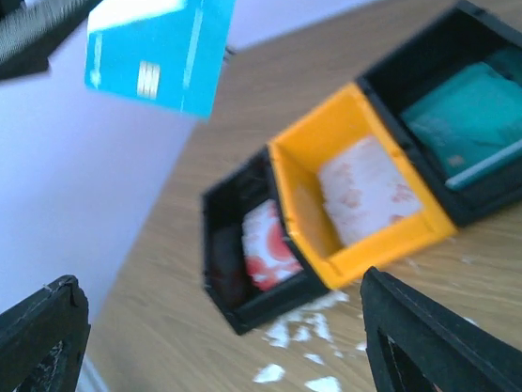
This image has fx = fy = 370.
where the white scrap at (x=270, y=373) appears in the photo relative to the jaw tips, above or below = below
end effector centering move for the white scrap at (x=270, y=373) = 4.9 cm to the right, 28.4 cm down
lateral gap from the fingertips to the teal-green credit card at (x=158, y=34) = 2.5 cm to the left
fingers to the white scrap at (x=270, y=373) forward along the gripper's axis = 17.2 cm
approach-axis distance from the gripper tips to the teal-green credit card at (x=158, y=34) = 7.4 cm
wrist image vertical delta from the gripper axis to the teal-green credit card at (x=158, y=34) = 5.6 cm up
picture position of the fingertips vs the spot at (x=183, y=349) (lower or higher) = higher
